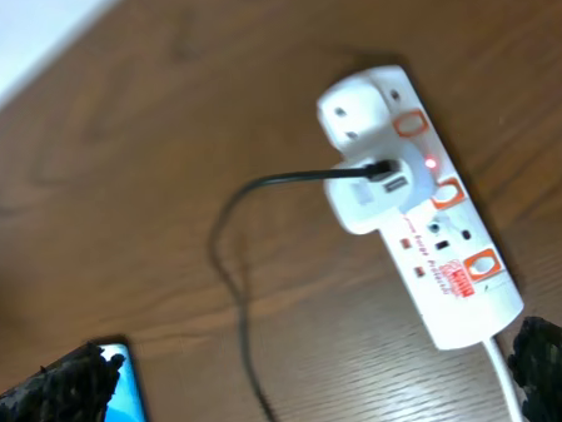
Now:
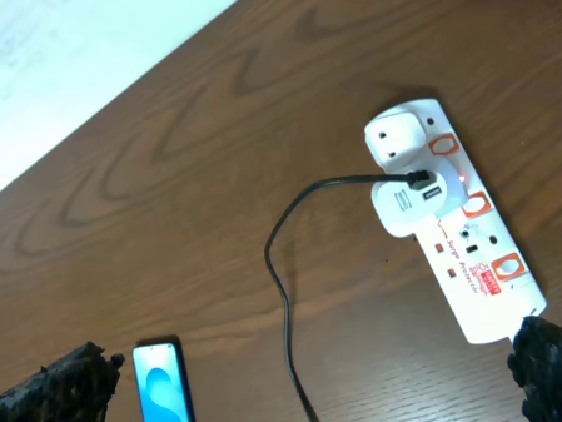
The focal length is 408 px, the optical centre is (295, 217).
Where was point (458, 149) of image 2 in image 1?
[427, 128]
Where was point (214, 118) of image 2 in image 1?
[151, 90]
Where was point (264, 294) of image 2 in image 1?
[217, 290]
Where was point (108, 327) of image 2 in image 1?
[51, 326]
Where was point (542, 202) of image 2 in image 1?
[522, 188]
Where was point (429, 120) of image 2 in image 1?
[394, 94]
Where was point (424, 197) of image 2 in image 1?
[387, 189]
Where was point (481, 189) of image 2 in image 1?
[453, 176]
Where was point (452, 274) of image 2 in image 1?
[420, 273]
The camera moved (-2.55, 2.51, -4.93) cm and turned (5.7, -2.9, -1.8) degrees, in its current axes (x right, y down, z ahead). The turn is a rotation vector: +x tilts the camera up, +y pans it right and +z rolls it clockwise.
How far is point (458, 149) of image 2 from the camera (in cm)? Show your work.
Same point in image 1: (427, 128)
Lens distortion: small
Without the rotation = (427, 128) rotated by (-5.7, 2.9, 1.8) degrees = (450, 173)
Parallax in y = 173 - 149 = 24 px
Pixels from centre = 173 - 217 = -44 px
Depth = (focal length · move down - pixels from centre · move ahead) / parallax = (408 · 2.51 - (-44) · (-4.93)) / 24 = (1024.08 - 216.92) / 24 = 807.16 / 24 = 33.6 cm
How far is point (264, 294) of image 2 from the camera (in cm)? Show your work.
Same point in image 1: (217, 290)
Lens distortion: small
Without the rotation = (217, 290) rotated by (-5.7, 2.9, 1.8) degrees = (234, 330)
Parallax in y = 330 - 294 = 36 px
Pixels from centre = 330 - 217 = 113 px
Depth = (focal length · move down - pixels from centre · move ahead) / parallax = (408 · 2.51 - 113 · (-4.93)) / 36 = (1024.08 - (-557.09)) / 36 = 1581.17 / 36 = 43.9 cm
